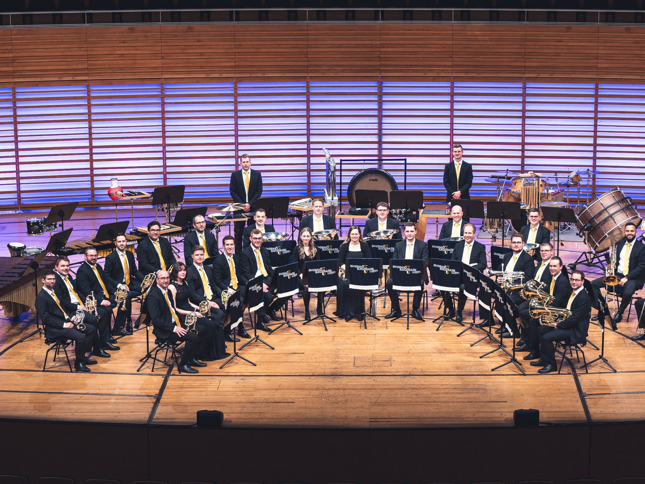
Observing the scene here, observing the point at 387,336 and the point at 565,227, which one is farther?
the point at 565,227

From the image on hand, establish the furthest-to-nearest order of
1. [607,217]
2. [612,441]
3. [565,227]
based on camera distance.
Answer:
[565,227] > [607,217] > [612,441]

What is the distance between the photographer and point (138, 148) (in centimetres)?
1878

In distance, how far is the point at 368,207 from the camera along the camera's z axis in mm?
14627

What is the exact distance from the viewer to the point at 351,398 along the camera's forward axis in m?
9.77

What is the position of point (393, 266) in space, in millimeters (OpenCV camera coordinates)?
(966, 328, 11820)

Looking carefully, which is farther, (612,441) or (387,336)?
(387,336)

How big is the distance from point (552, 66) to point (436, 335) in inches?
335

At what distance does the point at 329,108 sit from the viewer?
18.7m

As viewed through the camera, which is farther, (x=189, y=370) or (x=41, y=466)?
(x=189, y=370)

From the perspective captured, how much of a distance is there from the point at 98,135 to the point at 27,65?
77.0 inches

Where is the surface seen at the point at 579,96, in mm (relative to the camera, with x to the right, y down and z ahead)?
(5418, -3068, 18132)

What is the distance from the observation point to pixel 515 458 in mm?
7608

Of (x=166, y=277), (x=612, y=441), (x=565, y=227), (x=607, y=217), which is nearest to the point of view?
(x=612, y=441)

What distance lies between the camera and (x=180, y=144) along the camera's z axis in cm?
1877

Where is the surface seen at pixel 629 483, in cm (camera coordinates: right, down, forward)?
(249, 196, 703)

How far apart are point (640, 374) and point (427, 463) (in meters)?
3.85

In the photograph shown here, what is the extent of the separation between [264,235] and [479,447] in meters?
6.02

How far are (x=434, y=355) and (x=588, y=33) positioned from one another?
9.65 metres

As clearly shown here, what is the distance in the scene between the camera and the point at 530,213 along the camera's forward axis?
1212 centimetres

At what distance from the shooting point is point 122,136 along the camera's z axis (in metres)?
18.7

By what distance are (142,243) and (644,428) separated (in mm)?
7188

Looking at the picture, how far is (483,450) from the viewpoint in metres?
7.57
